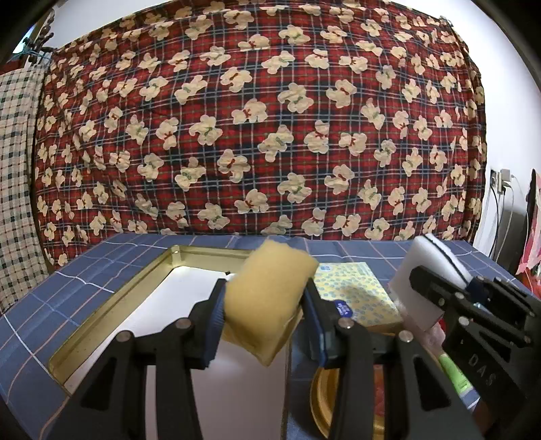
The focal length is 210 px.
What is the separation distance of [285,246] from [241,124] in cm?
36.0

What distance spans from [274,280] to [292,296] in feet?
0.046

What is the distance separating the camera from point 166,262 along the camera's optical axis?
1.011ft

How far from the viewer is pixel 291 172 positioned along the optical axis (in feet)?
1.456

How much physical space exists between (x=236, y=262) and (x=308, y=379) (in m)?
0.212

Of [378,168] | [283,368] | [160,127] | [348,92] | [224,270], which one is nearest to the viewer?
[283,368]

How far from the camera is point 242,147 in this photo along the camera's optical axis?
1.370ft

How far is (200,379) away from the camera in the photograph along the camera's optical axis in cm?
14.5

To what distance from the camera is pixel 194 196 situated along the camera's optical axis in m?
0.460

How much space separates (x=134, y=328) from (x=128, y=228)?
436 millimetres

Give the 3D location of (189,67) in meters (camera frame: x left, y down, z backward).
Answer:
(0.181, -0.397, -0.359)

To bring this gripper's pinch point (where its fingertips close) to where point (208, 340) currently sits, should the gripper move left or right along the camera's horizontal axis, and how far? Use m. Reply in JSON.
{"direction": "left", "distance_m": 0.022}

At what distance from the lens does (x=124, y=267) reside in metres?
0.330

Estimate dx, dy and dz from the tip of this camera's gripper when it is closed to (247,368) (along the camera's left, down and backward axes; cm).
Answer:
(1.6, 9.4, -3.3)

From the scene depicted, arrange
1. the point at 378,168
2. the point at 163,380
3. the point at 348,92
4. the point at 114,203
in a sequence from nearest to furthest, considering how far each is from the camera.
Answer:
1. the point at 163,380
2. the point at 348,92
3. the point at 378,168
4. the point at 114,203

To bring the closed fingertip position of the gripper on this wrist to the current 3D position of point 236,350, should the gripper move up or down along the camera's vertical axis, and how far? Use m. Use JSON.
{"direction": "down", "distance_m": 0.086}

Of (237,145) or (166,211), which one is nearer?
(237,145)

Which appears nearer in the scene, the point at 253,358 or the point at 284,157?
the point at 253,358

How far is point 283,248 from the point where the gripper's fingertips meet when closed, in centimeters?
2.7

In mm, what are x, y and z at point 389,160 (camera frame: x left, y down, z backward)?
(-320, -181, -438)

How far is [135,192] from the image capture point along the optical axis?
0.461 meters

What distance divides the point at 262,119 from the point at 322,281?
346mm

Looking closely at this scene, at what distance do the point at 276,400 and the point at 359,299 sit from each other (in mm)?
130

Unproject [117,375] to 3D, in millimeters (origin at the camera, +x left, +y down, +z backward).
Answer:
(49, 48, -42)

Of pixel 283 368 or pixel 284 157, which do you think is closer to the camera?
pixel 283 368

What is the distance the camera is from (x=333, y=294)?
0.668 feet

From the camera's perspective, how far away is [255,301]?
99 millimetres
